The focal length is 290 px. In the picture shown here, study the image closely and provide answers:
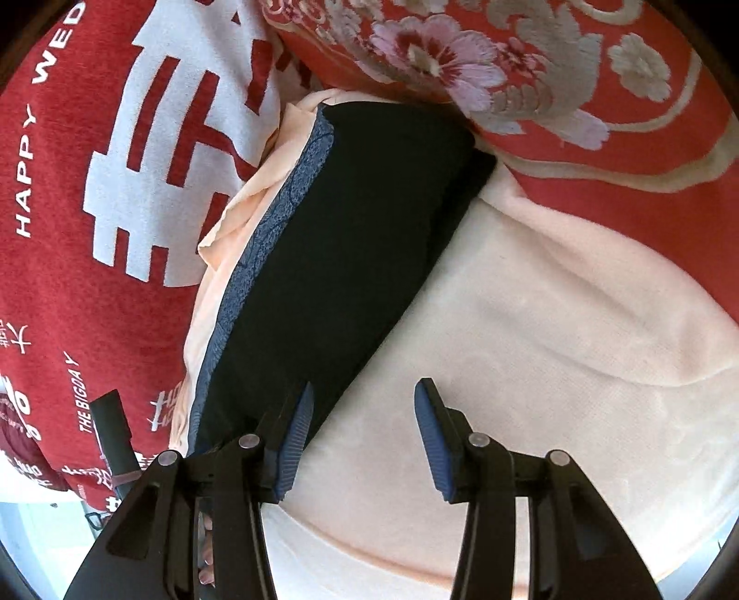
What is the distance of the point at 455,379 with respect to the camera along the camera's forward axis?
11.0cm

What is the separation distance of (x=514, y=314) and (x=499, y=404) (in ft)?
0.113

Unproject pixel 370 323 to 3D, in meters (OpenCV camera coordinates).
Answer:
(0.002, 0.006, 0.136)

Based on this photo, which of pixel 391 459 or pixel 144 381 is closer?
pixel 391 459

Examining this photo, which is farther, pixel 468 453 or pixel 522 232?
pixel 522 232

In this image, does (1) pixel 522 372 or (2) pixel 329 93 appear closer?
(1) pixel 522 372

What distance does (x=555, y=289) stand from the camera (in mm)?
86

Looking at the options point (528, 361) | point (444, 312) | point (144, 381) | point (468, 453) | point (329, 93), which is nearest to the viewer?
point (468, 453)

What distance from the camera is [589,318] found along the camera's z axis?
0.077 meters

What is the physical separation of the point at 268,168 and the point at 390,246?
0.541ft

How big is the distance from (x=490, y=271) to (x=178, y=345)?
39.4 cm

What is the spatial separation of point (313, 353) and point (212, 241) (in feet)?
0.618

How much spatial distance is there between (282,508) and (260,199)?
266 millimetres

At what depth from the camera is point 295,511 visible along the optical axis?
168mm

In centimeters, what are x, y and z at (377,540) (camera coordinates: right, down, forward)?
(0.5, 13.0, 12.3)

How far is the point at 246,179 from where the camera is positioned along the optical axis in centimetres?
23.1

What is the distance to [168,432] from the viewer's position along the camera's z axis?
444 mm

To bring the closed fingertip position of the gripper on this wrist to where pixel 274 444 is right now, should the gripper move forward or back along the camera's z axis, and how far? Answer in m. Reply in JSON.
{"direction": "back", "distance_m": 0.056}

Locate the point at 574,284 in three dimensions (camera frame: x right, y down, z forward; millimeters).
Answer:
(72, -9, 81)

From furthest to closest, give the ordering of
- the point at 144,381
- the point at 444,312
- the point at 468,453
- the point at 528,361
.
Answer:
1. the point at 144,381
2. the point at 444,312
3. the point at 528,361
4. the point at 468,453

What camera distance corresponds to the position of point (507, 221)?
0.330 ft

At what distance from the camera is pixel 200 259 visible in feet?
0.908

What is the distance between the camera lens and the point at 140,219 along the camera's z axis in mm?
199

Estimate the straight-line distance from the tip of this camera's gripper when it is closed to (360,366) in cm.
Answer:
1.5

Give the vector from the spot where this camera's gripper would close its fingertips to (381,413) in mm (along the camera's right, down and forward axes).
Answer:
(6, 12, 2)

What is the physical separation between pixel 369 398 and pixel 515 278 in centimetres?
8.7

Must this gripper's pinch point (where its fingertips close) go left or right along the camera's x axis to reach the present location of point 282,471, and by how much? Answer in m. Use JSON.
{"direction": "left", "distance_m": 0.024}
